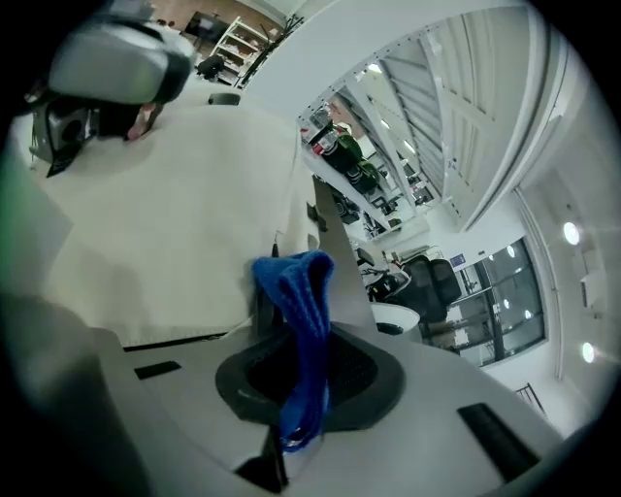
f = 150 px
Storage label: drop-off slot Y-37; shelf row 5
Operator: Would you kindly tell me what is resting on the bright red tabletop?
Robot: The tabletop isn't bright red; its surface is a pale, off-white colour.
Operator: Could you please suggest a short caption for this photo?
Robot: Wrist-camera view of a workspace
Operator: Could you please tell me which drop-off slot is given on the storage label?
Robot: The drop-off slot on the label is Y-37.
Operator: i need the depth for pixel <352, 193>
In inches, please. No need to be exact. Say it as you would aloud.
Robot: Forty-six inches
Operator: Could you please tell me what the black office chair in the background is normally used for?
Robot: Sitting at a desk
